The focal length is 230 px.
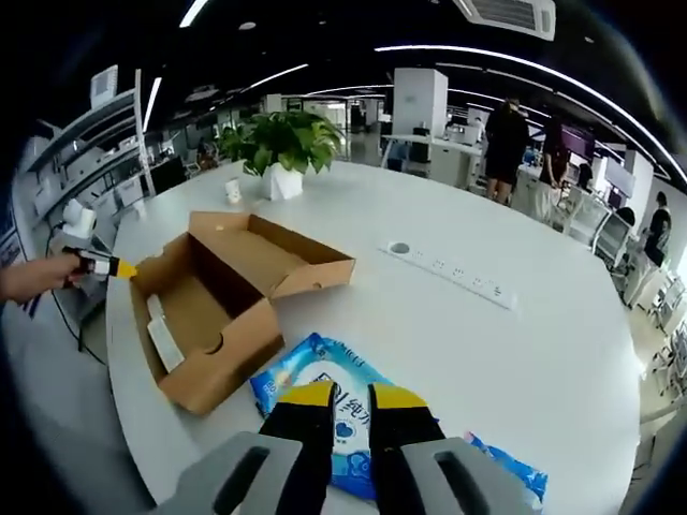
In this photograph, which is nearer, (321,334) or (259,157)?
(321,334)

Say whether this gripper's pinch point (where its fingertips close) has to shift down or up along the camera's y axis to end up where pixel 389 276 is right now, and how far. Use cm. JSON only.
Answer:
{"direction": "up", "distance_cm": 5.6}

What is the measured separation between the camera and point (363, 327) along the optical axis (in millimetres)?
309

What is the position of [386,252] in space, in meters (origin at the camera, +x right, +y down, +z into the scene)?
(0.069, -0.047, 0.448)

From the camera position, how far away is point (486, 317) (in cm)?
31.6

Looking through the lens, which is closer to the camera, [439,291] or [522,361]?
[522,361]

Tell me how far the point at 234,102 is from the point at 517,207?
6.861 meters

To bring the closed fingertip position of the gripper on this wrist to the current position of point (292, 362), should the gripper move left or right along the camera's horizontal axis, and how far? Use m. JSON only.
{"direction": "left", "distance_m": 0.075}

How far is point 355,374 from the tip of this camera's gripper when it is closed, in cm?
10.0

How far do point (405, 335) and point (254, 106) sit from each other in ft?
23.137

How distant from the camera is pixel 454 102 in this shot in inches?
171.84

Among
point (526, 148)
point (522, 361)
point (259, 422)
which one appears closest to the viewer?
point (259, 422)

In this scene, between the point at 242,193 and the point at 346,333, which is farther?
the point at 242,193

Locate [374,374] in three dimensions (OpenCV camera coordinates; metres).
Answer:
(0.022, 0.100, 0.215)

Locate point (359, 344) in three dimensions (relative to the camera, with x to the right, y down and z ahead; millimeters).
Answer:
(9, 89, 286)

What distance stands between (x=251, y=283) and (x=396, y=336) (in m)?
0.196

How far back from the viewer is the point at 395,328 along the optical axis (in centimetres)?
30.6

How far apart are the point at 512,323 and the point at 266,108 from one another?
685.1 cm

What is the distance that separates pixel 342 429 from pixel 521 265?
0.504m

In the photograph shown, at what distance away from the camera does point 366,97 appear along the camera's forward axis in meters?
4.747

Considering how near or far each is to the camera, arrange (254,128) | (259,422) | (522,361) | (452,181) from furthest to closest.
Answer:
1. (452,181)
2. (254,128)
3. (522,361)
4. (259,422)

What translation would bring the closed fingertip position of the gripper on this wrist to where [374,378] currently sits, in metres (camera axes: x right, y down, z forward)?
(0.010, 0.047, 0.085)

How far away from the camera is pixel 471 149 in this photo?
8.224ft

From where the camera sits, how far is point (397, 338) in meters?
0.294

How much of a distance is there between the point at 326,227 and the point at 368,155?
17.035ft

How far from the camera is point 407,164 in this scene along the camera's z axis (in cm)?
376.9

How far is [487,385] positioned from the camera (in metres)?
0.227
